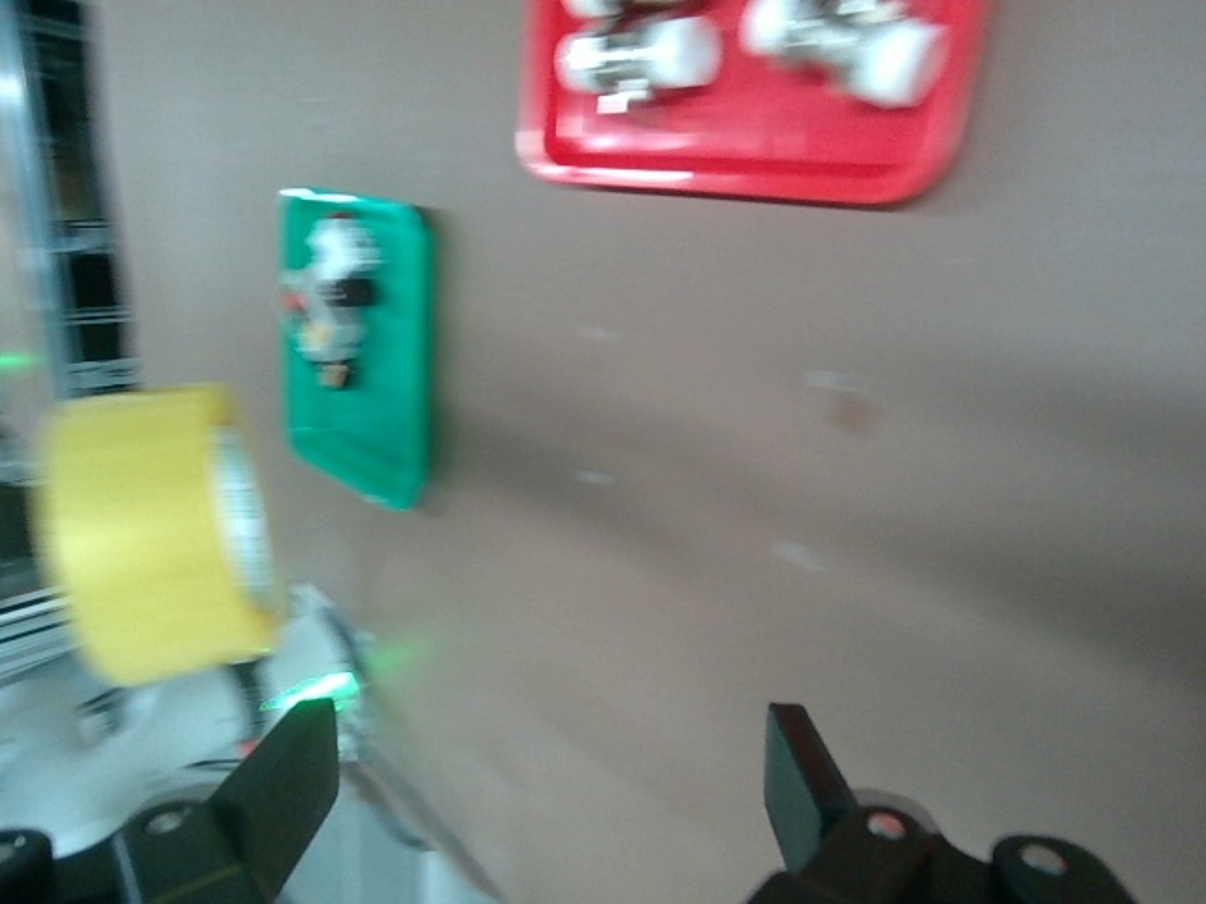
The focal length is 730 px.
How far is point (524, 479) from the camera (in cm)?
71.8
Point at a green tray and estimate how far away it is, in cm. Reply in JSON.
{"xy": [362, 434], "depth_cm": 88.1}
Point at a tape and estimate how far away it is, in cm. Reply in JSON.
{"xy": [147, 507], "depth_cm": 25.4}
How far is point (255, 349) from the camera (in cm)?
104.4
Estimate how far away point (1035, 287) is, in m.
0.406
